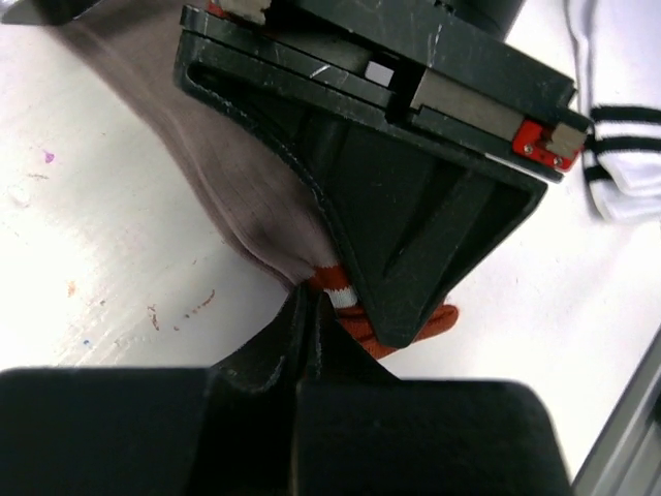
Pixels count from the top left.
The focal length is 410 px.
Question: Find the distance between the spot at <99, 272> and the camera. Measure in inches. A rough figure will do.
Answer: 5 inches.

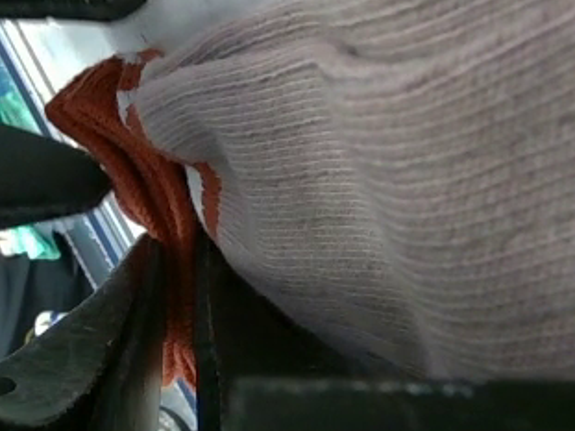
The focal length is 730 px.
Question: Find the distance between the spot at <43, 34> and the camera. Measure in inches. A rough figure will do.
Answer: 10 inches.

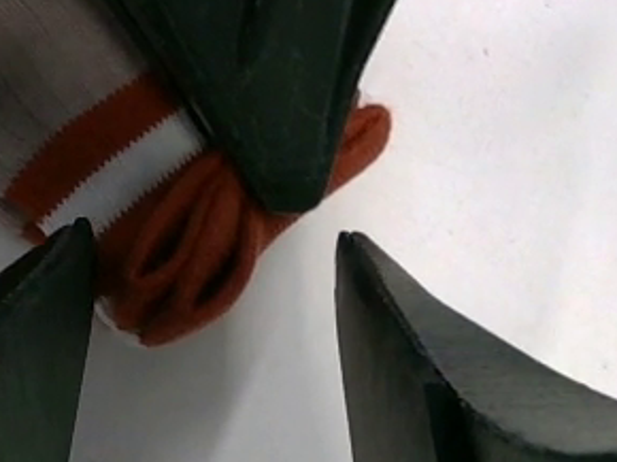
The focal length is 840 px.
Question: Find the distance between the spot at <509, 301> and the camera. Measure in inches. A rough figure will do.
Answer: 9 inches.

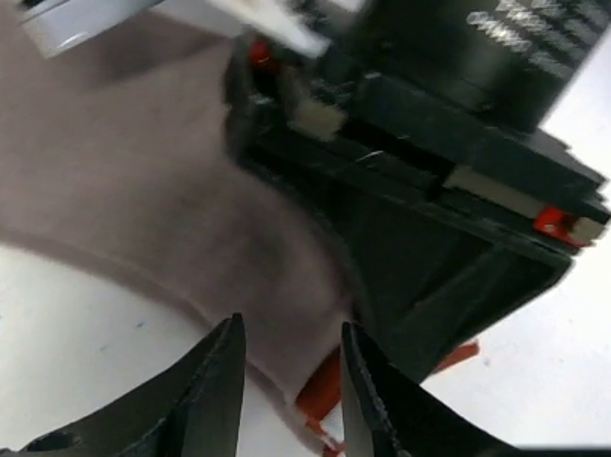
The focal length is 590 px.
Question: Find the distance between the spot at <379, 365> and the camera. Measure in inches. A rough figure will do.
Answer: 4 inches.

